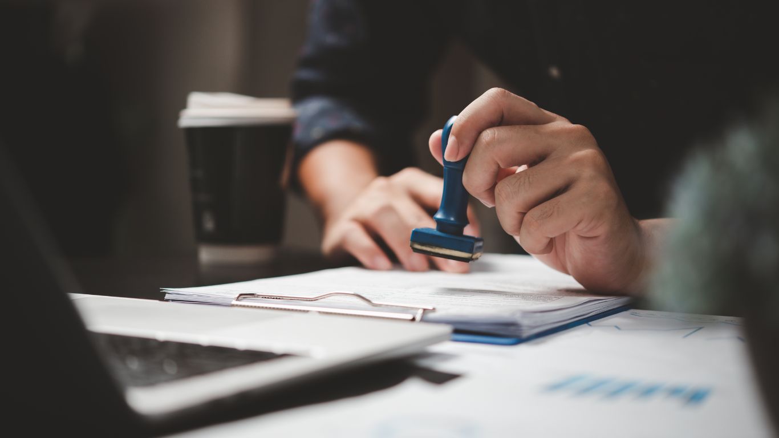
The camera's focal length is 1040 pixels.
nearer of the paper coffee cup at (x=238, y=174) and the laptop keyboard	the laptop keyboard
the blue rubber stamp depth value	0.691 metres
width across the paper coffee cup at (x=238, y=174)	0.085 metres
